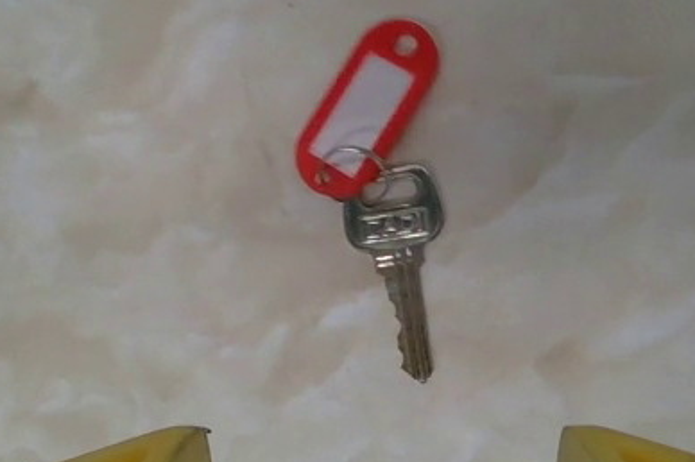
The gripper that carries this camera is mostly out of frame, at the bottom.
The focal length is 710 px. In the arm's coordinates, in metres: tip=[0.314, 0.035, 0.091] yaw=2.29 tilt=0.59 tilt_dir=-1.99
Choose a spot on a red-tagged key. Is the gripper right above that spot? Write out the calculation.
Red-tagged key: at (384, 172)
Where the gripper would land: (473, 365)
Gap right in the picture ≈ -0.021 m
Gap up in the picture ≈ 0.048 m
Picture right, in the arm's axes = (cos(yaw), sin(yaw)) = (cos(2.29), sin(2.29)) = (-0.659, 0.752)
Picture up, in the arm's axes = (-sin(yaw), cos(yaw)) = (-0.752, -0.659)
Move = gap right × picture right + gap up × picture up = -0.021 × (-0.659, 0.752) + 0.048 × (-0.752, -0.659) = (-0.022, -0.047) m
Goal = tip + move = (0.314, 0.035) + (-0.022, -0.047) = (0.292, -0.012) m
Length of the move = √((-0.022)² + (-0.047)²) = 0.052 m
Lined up (within 0.02 m)? 0.052 ≥ 0.02, so no
